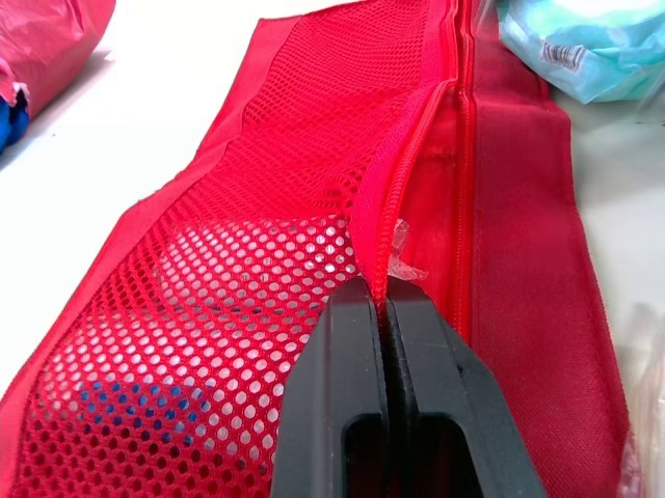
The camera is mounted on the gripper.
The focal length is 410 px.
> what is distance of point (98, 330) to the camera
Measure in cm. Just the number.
12.6
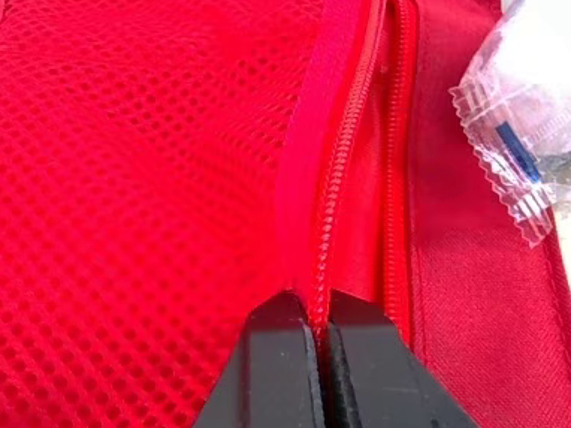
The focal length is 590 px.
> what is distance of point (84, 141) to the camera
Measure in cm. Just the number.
13.8
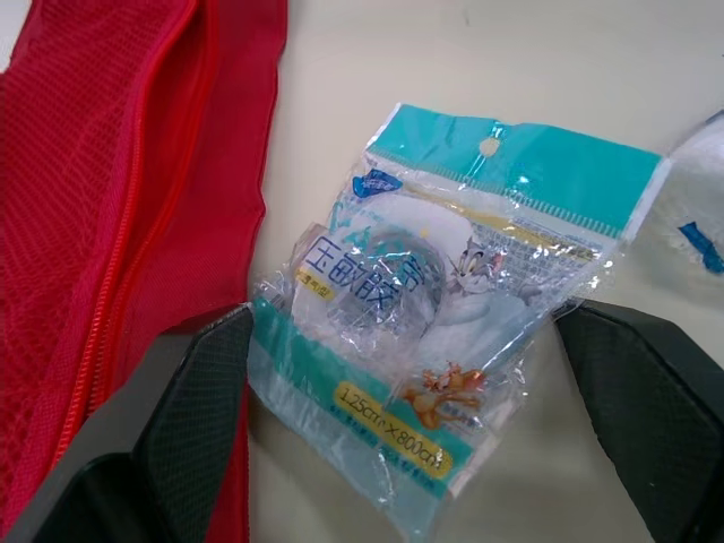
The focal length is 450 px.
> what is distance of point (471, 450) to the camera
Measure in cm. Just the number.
8.4
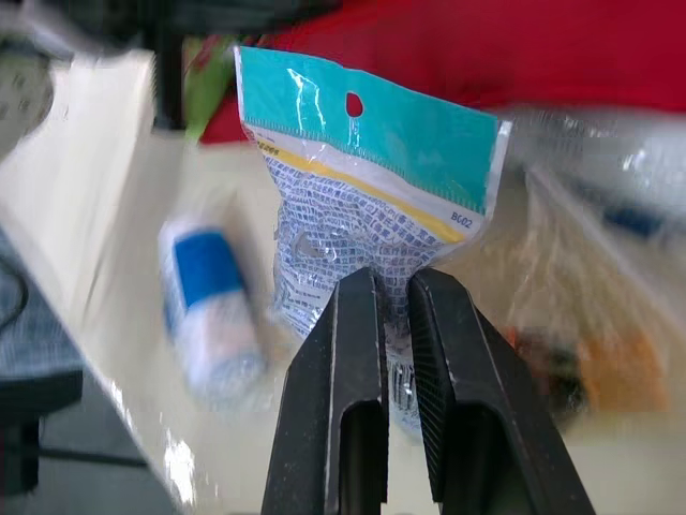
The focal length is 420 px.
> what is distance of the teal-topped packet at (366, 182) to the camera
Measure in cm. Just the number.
9.3
